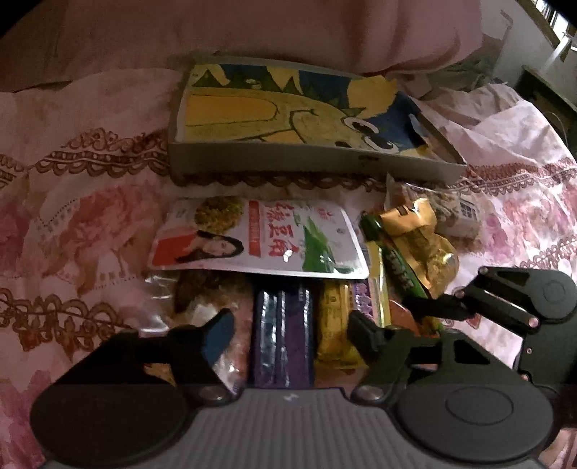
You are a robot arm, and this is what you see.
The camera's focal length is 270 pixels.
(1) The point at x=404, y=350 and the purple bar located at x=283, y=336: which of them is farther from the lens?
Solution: the purple bar located at x=283, y=336
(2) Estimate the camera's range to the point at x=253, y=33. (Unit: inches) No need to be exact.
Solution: 15 inches
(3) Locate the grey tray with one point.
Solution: x=309, y=159
